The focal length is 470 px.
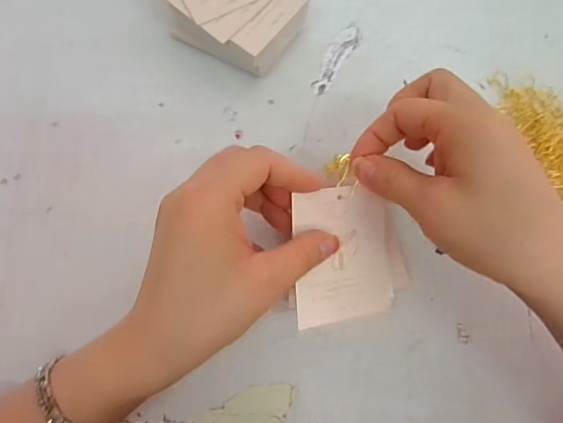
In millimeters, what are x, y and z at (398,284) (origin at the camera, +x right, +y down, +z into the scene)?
(75, 47, 306)

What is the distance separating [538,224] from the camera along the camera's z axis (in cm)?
20.7

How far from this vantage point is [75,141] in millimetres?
335

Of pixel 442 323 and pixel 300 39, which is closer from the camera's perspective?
pixel 442 323

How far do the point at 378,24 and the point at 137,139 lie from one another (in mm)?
206

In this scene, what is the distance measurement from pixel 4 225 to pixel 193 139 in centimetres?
14.5

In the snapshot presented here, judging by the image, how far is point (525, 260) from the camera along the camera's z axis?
209 mm

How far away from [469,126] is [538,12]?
0.22 metres

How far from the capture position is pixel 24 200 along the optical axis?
317 millimetres

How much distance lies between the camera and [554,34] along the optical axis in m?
0.37

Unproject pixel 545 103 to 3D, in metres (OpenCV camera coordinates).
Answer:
(0.190, -0.078, 0.351)

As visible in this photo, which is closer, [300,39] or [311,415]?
[311,415]

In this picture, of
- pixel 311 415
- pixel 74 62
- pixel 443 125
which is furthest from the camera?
pixel 74 62

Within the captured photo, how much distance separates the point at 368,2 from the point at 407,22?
3.5cm

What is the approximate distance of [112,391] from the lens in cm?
20.9

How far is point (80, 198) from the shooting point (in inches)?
12.70

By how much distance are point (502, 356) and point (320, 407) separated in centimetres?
11.9

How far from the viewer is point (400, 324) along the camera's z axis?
0.30 m

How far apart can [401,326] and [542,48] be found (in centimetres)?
23.9

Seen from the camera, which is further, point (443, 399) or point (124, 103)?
point (124, 103)

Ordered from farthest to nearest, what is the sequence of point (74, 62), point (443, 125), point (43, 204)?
1. point (74, 62)
2. point (43, 204)
3. point (443, 125)

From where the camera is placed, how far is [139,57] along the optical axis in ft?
1.16

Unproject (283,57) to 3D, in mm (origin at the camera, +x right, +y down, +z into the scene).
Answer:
(1, -116, 354)
